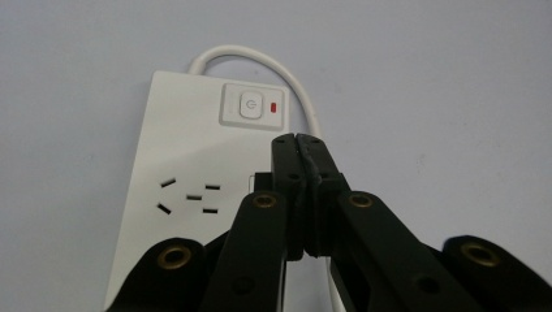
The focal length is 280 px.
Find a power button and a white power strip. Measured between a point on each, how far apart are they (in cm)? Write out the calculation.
Power button: pixel (251, 98), depth ≈ 17.4 cm
White power strip: pixel (215, 118), depth ≈ 16.9 cm
Difference in the image plane ≈ 2.5 cm
Depth difference = 17.4 - 16.9 = 0.5 cm
Total distance = √(difference in the image plane² + depth difference²) = √(2.5² + 0.5²) = 2.5 cm
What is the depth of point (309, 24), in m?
0.242
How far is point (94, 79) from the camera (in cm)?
18.9
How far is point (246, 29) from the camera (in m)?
0.228
